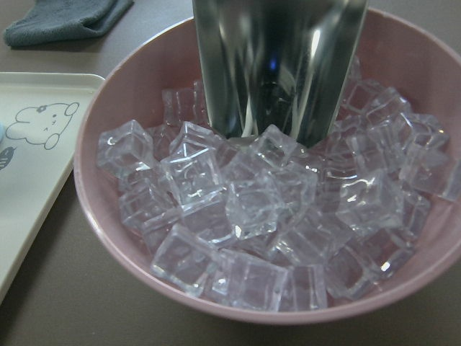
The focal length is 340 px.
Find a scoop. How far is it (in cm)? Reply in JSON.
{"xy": [276, 58], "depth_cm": 17.0}
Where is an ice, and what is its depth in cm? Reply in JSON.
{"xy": [125, 147], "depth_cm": 18.5}
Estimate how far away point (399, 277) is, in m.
0.126
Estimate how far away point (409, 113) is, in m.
0.196
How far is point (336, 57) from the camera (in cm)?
17.0
